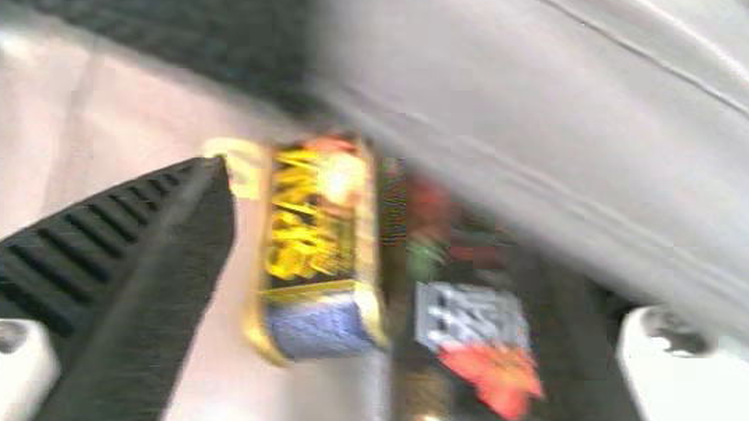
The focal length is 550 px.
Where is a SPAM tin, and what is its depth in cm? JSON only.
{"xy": [314, 305], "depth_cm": 20.9}
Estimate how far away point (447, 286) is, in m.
0.19
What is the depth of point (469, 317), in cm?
18.5
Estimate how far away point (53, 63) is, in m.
0.35
